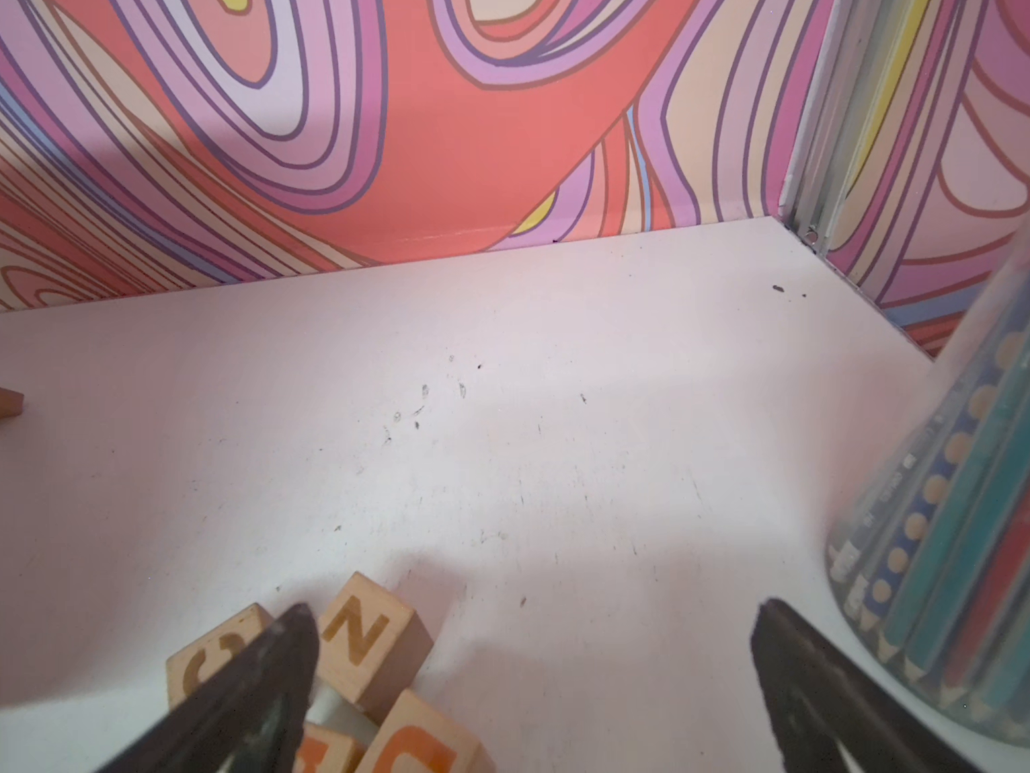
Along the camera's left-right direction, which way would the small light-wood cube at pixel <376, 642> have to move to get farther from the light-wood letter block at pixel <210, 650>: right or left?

right

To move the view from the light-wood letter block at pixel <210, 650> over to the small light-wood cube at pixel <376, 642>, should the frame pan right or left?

right

